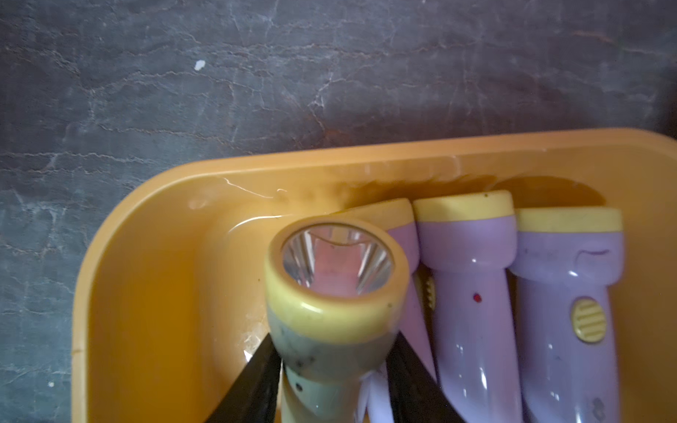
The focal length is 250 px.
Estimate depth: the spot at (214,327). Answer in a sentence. Seen from the camera, the spot at (214,327) lies at a depth of 14.1 cm.
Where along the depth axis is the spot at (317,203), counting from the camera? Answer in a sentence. The spot at (317,203) lies at roughly 13.2 cm from the camera.
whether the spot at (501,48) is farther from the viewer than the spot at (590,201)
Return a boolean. true
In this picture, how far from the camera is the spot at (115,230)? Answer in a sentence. Seen from the camera, the spot at (115,230) lies at a depth of 8.5 cm.
